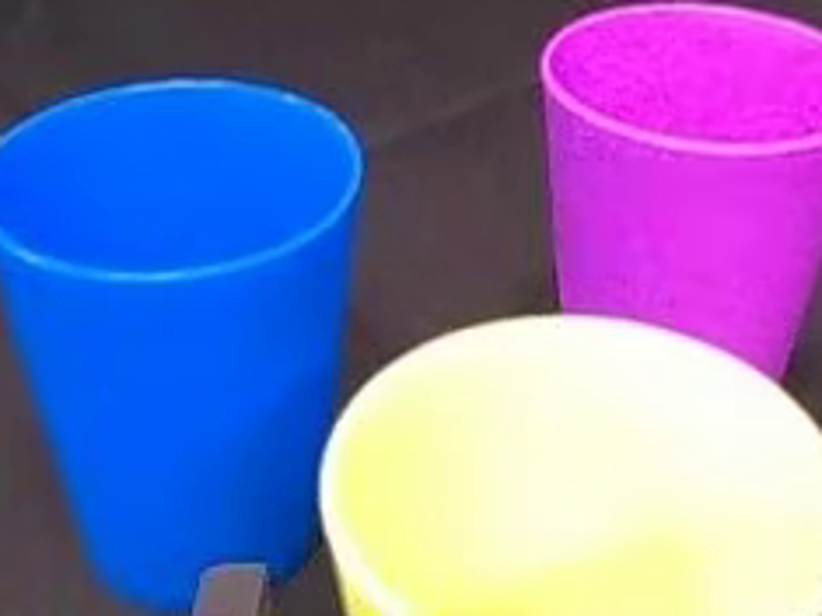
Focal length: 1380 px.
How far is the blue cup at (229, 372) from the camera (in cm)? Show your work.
Physical size ≈ 9.3 cm
Endpoints: (134, 86), (295, 567)
Size in pixels = √((295 - 134)² + (567 - 86)²) = 507 px
Distance = focal length × physical size / size in pixels = 1380 × 9.3 / 507 = 25.3 cm
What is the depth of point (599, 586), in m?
0.201
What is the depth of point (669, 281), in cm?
25.7
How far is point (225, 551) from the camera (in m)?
0.241
